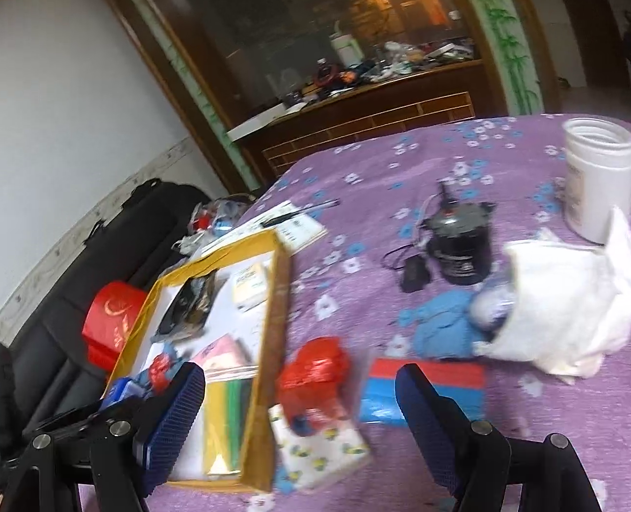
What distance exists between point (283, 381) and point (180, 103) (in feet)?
5.567

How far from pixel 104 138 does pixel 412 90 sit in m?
1.509

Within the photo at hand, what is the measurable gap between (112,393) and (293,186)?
0.526 metres

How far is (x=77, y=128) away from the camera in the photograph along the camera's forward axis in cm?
110.5

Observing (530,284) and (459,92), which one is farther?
(459,92)

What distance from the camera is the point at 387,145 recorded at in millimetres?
593

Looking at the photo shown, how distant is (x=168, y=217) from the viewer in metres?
1.319

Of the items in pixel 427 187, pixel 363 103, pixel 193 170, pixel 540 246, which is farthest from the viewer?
pixel 193 170

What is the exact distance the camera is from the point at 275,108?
1.326 m

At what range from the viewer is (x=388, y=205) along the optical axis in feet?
1.367

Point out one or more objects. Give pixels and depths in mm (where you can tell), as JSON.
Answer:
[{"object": "blue-and-red packet", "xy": [382, 396], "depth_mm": 175}, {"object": "cable", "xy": [414, 274]}, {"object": "box", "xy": [270, 340], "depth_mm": 255}, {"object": "floral tissue pack", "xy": [320, 448], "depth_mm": 164}, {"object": "pen", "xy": [278, 218], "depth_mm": 513}, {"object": "blue cloth", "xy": [441, 322], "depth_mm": 188}]

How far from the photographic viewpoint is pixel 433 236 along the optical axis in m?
0.253

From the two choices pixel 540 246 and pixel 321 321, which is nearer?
pixel 540 246

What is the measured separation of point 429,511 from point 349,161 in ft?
1.977

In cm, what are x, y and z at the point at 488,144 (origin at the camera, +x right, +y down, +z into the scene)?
(30.8, -20.5, 44.9)

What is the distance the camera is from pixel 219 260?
0.426 metres

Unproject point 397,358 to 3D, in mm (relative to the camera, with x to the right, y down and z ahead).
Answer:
(66, 80, 223)

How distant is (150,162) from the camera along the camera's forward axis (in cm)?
149.9
